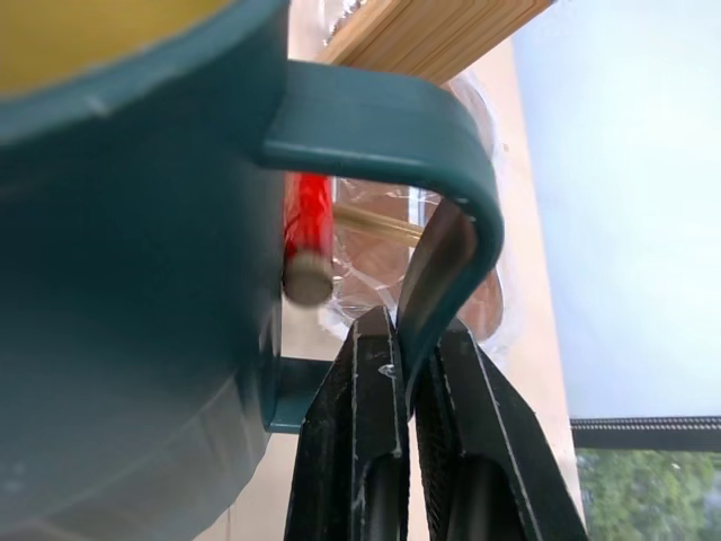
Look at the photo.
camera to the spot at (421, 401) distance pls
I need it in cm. 7.8cm
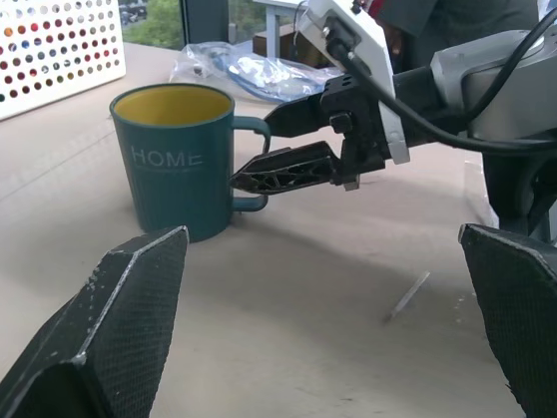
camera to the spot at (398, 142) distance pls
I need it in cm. 22.3cm
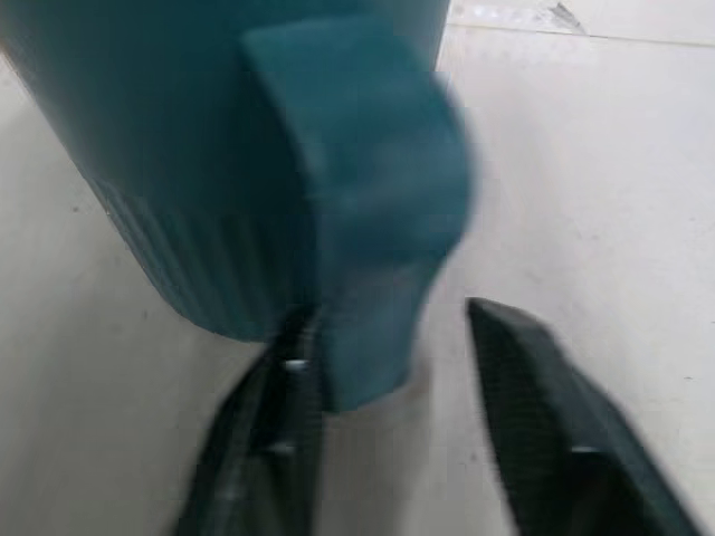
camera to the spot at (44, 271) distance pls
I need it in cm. 11.8cm
